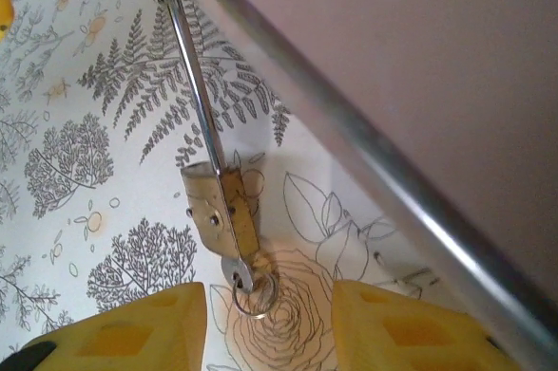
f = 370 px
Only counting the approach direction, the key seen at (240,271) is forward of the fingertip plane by 2.0 cm.
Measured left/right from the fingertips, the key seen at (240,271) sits 0.9 cm left.
